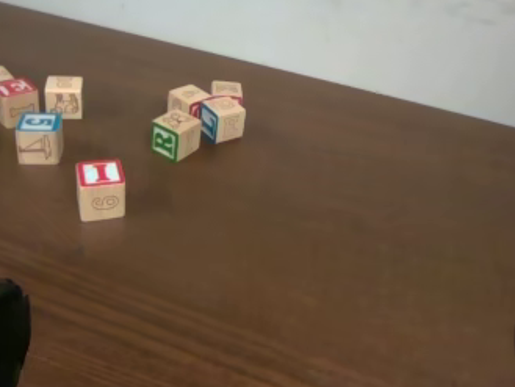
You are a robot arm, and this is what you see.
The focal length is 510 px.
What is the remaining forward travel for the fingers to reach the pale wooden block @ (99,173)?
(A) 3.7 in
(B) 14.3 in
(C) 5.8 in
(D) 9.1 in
D

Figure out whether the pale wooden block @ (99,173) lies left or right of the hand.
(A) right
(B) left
B

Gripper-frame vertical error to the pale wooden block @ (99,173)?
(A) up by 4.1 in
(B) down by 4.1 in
B

